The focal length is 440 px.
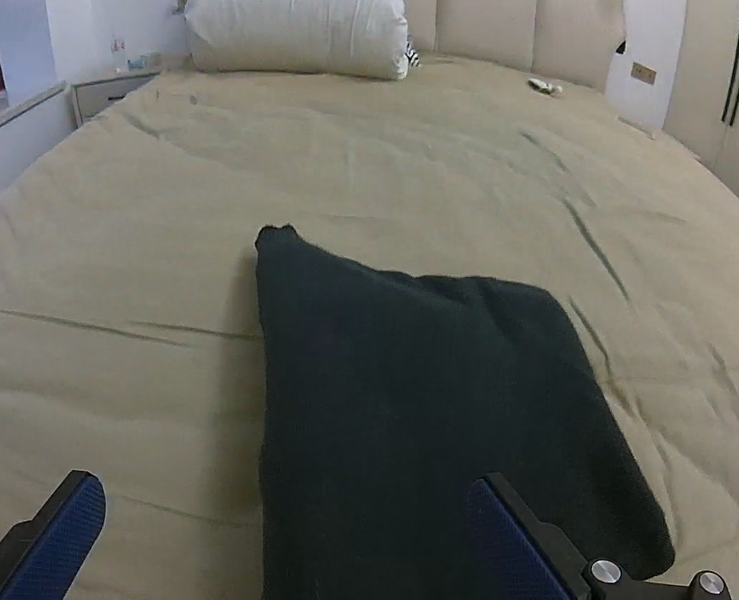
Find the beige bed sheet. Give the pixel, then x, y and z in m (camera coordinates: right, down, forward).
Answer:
(84,318), at (-0.221, 0.009, 0.295)

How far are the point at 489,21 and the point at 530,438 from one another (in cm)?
210.4

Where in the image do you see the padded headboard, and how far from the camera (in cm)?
[514,3], 168.8 cm

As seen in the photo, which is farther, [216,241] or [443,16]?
[443,16]

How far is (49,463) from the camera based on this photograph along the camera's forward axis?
0.653 feet

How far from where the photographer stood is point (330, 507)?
0.666 feet

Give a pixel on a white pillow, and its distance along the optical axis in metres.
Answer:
(299, 6), 0.978 metres

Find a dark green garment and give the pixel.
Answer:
(413, 432)

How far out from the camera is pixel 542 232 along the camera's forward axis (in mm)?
503

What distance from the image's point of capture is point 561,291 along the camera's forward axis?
1.360ft

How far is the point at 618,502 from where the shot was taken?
0.233 meters

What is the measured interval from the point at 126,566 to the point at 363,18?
4.052 feet

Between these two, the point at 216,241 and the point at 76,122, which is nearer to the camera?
the point at 216,241

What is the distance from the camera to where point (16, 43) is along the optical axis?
1094 millimetres

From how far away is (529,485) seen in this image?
23.6cm

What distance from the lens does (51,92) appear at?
1205mm

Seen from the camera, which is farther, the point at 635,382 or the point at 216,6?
the point at 216,6

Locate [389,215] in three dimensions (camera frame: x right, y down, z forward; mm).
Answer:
(23, -93, 480)

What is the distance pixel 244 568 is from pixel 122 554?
65 millimetres

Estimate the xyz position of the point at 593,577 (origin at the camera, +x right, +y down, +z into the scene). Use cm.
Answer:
(4.5, 4.9, 6.4)
